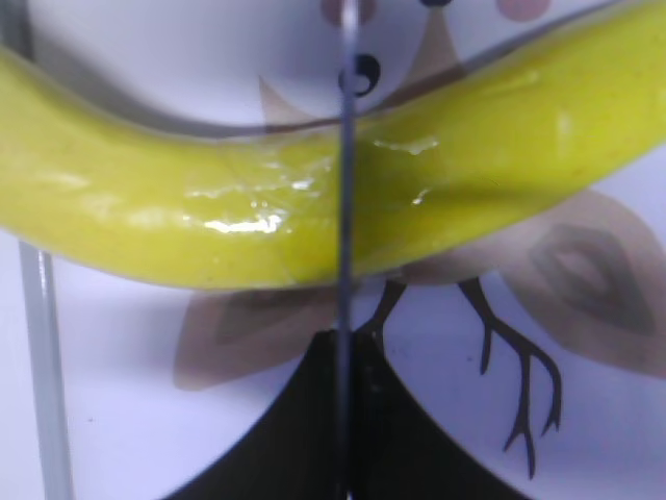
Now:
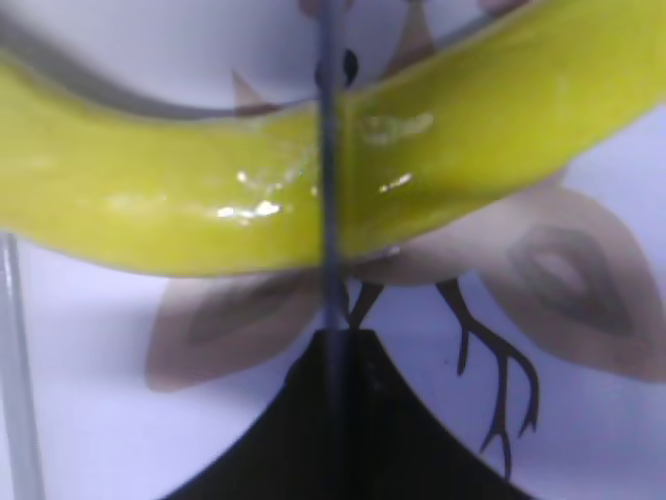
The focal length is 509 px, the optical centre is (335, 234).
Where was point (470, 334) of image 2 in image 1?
[493, 333]
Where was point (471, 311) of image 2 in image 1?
[494, 310]
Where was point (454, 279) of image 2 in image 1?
[475, 279]
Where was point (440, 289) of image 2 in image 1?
[462, 288]
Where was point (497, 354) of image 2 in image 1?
[520, 353]
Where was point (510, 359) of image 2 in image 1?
[532, 358]
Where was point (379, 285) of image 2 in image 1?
[402, 285]
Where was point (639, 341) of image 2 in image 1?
[660, 338]
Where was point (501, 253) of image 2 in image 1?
[522, 253]
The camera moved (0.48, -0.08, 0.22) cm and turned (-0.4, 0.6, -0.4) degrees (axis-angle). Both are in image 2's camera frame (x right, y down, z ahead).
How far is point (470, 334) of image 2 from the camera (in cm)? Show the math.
In image 1: (493, 333)
Lens distortion: small
With the camera's turn undone = (493, 333) rotated by (0.4, -0.6, 0.4) degrees = (486, 330)
Shift in x = 486 - 470 = 16 px
Pixels from centre = 486 - 335 = 151 px
Depth = (focal length · move right - pixels from centre · move ahead) / shift = (509 · 0.48 - 151 · 0.22) / 16 = (244.32 - 33.22) / 16 = 211.1 / 16 = 13.2 cm
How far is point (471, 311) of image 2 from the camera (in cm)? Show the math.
In image 1: (494, 310)
Lens distortion: small
With the camera's turn undone = (494, 310) rotated by (0.4, -0.6, 0.4) degrees = (487, 307)
Shift in x = 487 - 471 = 16 px
Pixels from centre = 487 - 335 = 152 px
Depth = (focal length · move right - pixels from centre · move ahead) / shift = (509 · 0.48 - 152 · 0.22) / 16 = (244.32 - 33.44) / 16 = 210.88 / 16 = 13.2 cm
